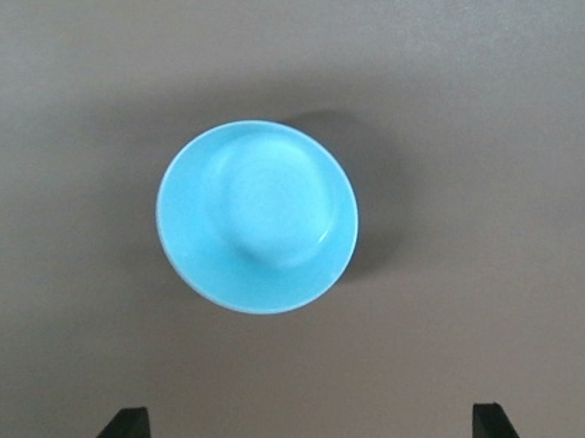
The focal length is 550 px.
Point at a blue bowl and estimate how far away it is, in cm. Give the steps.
Position in the image: (255, 201)
Endpoints: (186, 145), (329, 288)
Apparent size = sqrt((329 - 186)^2 + (288 - 145)^2) = 202 px
Actual size ≈ 12.5 cm
Depth = focal length * actual size / apparent size = 550 * 12.5 / 202 = 34.0 cm
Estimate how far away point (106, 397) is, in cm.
42.1
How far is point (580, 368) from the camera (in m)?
0.397
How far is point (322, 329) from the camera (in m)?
0.397
